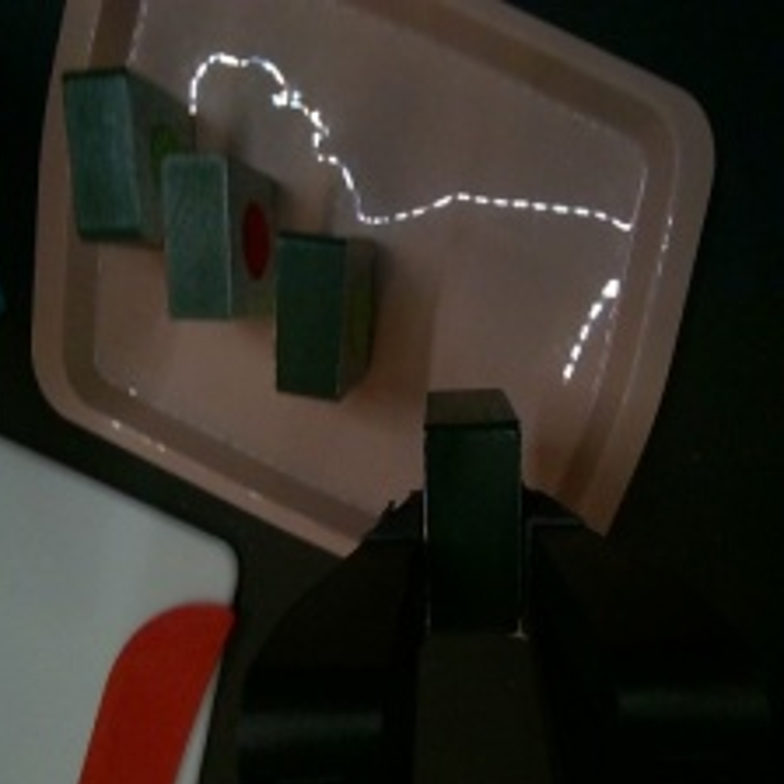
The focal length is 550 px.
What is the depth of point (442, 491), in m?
0.11
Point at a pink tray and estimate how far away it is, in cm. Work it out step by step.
Position in the image: (509, 159)
Opposite edges: (36, 276), (687, 276)
Size in the image = 687 − 36 = 651 px
Real size ≈ 23.3 cm
Distance = focal length × real size / size in the image = 550 × 23.3 / 651 = 19.7 cm
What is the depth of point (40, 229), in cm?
20.1
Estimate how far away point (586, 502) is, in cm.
18.8
